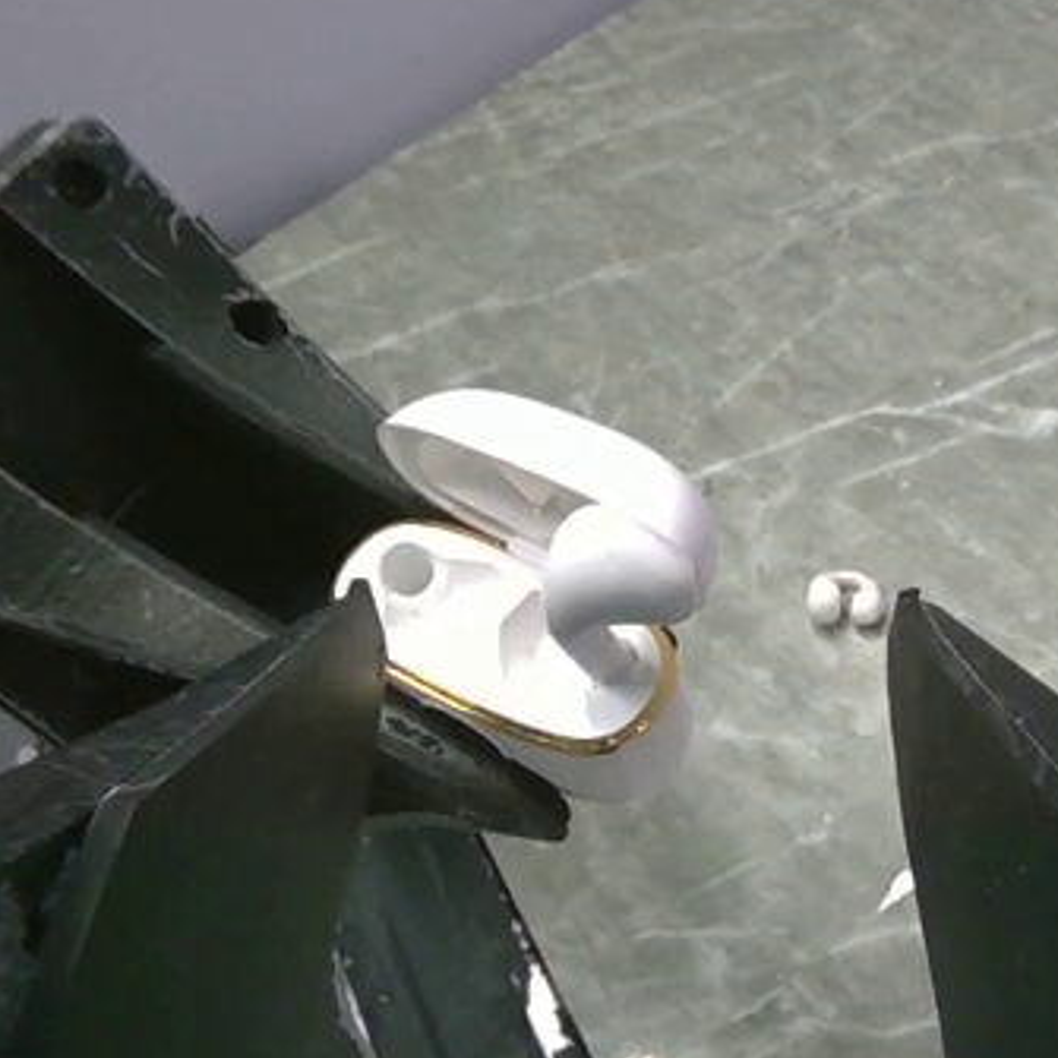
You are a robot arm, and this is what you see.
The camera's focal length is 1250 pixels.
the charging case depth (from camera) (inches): 6
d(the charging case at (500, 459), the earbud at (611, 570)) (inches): 1
